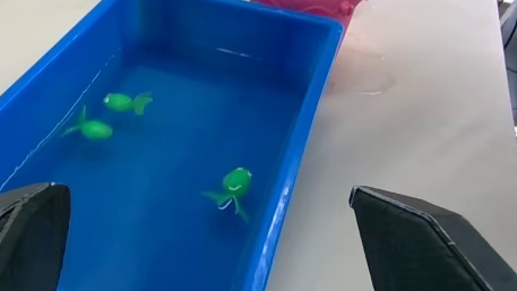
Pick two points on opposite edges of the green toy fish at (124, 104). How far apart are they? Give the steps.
Real span ≈ 3.3 cm
Endpoints: (105, 104), (146, 104)
Span in pixels = 146 - 105 = 41 px
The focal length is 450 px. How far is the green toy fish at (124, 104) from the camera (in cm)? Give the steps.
Depth = focal length * real span / span in pixels = 450 * 3.3 / 41 = 36.2 cm
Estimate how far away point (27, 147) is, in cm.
30.0
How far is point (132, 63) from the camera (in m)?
0.399
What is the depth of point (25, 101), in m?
0.284
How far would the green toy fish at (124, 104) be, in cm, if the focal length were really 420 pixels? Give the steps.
Depth = focal length * real span / span in pixels = 420 * 3.3 / 41 = 33.8 cm
